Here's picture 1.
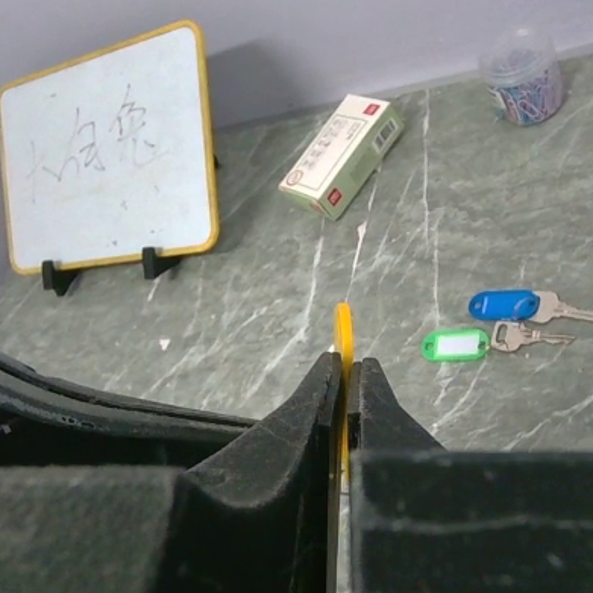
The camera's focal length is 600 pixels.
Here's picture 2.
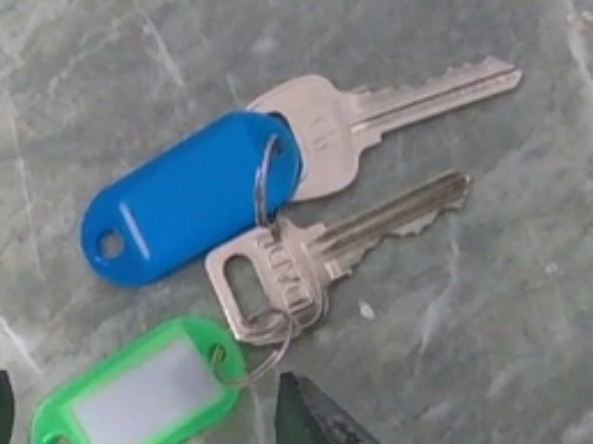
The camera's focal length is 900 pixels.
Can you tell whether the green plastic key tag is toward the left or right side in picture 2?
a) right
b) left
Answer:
b)
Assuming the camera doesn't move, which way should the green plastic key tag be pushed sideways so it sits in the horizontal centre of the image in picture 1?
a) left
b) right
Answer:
a)
